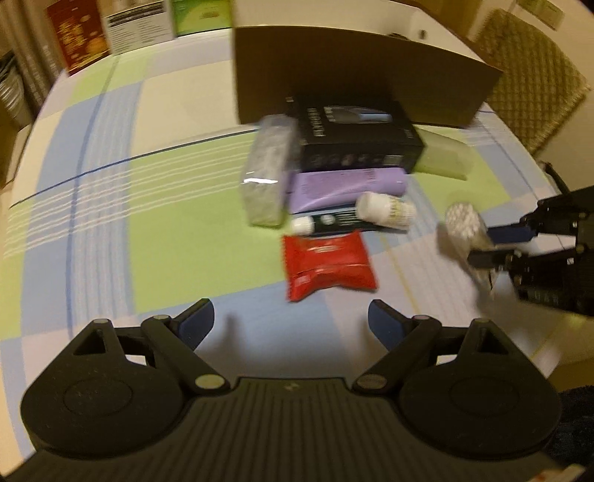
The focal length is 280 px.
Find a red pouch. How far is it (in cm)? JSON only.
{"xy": [326, 267], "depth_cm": 19.8}
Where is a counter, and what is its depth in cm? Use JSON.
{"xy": [111, 185], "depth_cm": 22.7}
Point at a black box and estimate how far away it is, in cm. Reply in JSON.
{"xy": [356, 141], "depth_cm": 22.9}
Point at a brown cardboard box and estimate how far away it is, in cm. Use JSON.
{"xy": [353, 70], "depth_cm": 23.9}
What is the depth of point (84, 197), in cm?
21.8
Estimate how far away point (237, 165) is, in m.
0.251
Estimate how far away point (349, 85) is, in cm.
25.6
